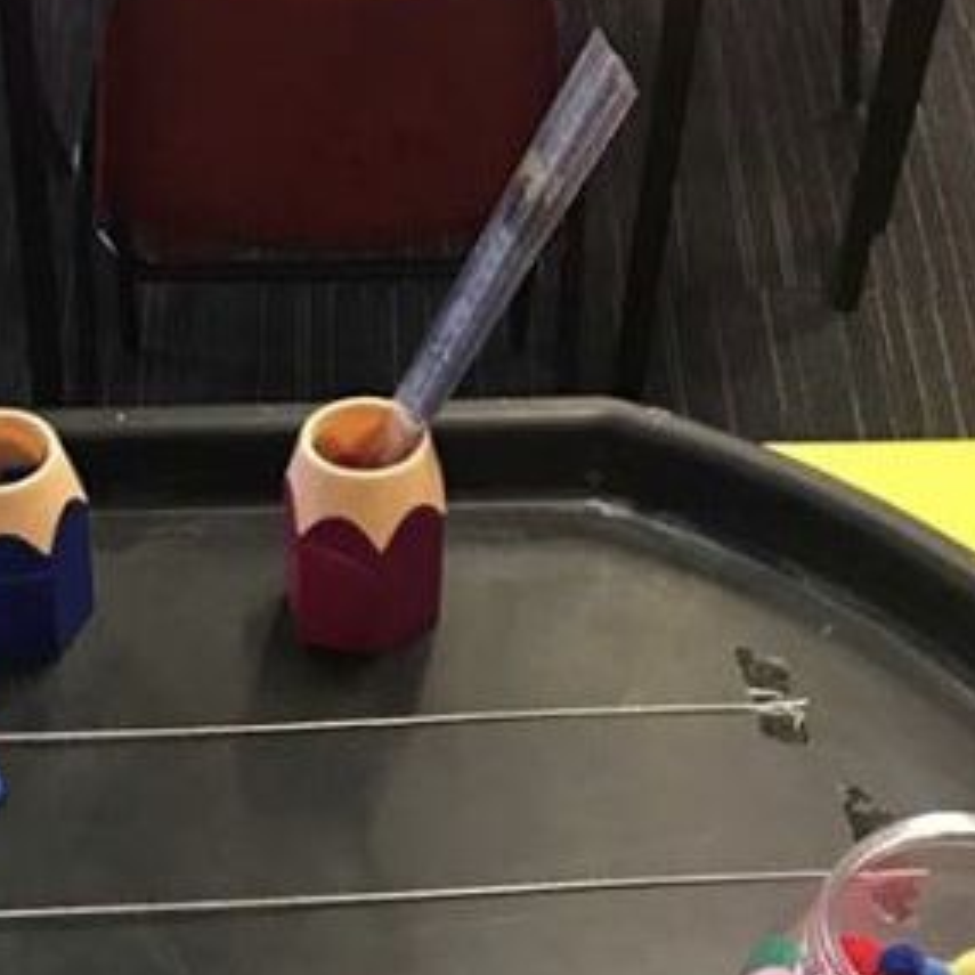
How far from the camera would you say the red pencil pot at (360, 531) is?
1.80 meters.
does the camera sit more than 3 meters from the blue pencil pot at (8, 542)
No.
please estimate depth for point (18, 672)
1.88 meters.
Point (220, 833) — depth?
1.82 meters.
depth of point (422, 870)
1.80 meters.
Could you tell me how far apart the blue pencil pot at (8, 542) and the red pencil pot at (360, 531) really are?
0.18 meters.
